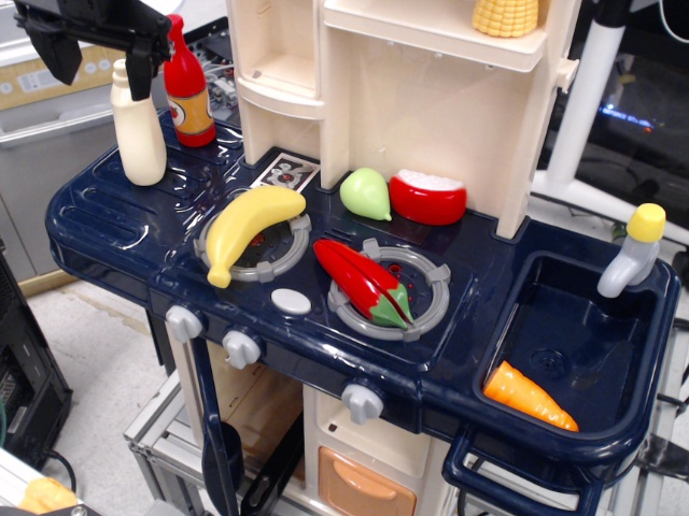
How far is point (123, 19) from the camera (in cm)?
40.6
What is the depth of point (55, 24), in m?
0.420
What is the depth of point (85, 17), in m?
0.399
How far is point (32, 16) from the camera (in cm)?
41.5
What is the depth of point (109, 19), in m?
0.405
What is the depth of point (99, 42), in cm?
42.6
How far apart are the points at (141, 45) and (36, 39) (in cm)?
6.9
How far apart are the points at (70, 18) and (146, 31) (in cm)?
4.6
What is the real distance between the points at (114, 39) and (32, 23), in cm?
5.0
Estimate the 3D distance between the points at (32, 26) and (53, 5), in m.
0.022
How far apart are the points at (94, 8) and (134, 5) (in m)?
0.030
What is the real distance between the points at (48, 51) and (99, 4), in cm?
6.5
